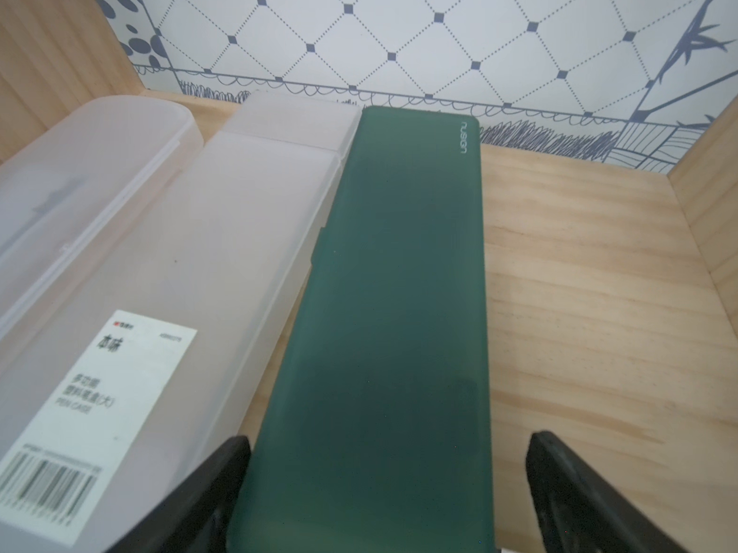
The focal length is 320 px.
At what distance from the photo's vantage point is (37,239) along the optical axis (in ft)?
0.481

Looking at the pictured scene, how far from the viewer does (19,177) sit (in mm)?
168

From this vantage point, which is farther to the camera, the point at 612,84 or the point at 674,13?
the point at 612,84

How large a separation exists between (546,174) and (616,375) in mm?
119

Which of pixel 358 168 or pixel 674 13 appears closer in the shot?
pixel 358 168

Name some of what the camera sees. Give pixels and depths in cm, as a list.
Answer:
- slim dark green plastic case [394,286]: 11.8 cm

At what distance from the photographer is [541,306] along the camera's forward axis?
14.5 cm

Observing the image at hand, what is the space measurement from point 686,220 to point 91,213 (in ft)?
1.026

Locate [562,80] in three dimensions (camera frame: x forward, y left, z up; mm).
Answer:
(246, -157, 148)

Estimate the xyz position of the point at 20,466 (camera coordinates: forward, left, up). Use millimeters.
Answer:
(93, 95, -48)

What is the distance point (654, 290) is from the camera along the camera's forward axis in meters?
0.149

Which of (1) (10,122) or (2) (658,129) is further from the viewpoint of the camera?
(2) (658,129)

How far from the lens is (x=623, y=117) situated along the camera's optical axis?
0.843 ft

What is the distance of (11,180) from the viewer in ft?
0.548

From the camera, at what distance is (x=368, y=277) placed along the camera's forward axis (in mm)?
120

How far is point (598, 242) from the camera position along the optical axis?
0.165 m

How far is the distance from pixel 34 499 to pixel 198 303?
0.060 m

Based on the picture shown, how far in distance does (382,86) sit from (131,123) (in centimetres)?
18.8
